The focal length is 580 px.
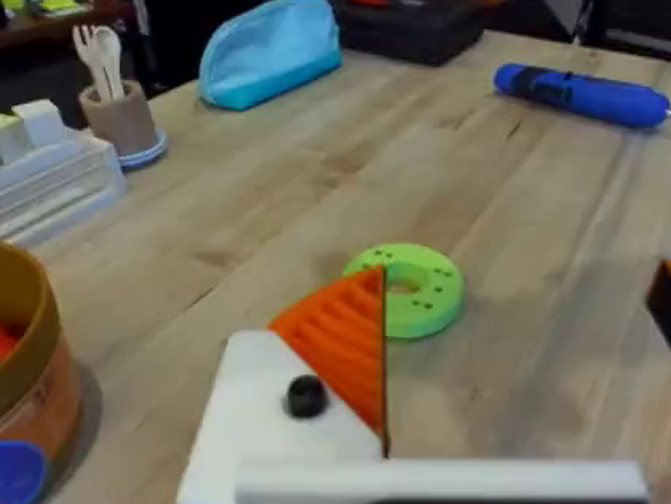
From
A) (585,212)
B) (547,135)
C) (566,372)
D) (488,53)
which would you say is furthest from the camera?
(488,53)

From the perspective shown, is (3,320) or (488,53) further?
(488,53)

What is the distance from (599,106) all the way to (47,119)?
568 mm

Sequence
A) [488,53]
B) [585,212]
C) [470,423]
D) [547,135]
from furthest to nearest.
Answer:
1. [488,53]
2. [547,135]
3. [585,212]
4. [470,423]

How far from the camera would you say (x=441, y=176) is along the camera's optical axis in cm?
57.3

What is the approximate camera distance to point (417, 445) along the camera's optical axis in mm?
330

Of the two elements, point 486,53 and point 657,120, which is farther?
point 486,53

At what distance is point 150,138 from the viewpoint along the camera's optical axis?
0.605m

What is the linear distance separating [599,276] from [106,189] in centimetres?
43.4

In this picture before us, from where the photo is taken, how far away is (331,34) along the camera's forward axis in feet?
2.595

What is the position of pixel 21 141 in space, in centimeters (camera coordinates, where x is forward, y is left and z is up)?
(51.3, 26.4, 9.3)

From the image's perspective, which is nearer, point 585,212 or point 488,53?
point 585,212

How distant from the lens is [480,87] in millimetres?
758

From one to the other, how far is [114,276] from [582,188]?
0.426m

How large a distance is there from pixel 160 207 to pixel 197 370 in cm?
20.9

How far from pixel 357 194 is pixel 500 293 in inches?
7.06

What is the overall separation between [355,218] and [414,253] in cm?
9.2

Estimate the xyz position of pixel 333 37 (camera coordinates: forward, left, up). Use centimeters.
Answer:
(79.1, 0.2, 28.9)

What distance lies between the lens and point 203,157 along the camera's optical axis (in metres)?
0.616

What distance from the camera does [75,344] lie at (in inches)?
16.01

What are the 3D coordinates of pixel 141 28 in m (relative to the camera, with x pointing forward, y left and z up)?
(2.641, 0.848, 0.983)

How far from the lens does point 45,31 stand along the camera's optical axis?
1.394 meters

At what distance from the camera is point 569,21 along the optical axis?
2131 millimetres
